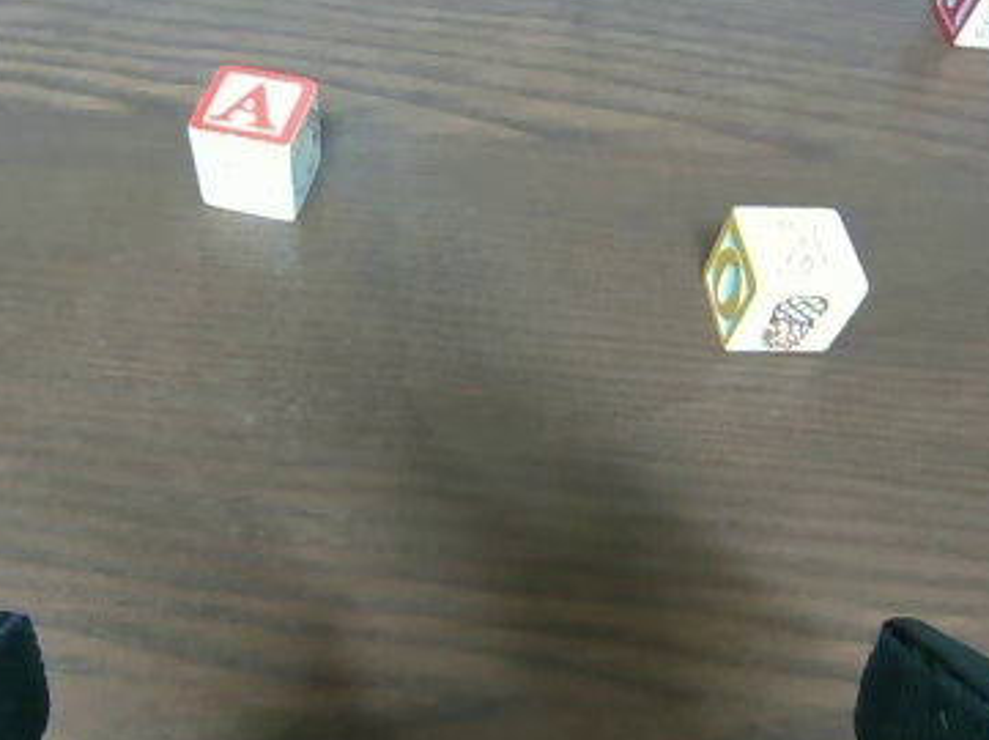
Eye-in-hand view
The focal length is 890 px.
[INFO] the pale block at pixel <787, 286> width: 4.4 cm.
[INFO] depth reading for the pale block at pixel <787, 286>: 23.0 cm.
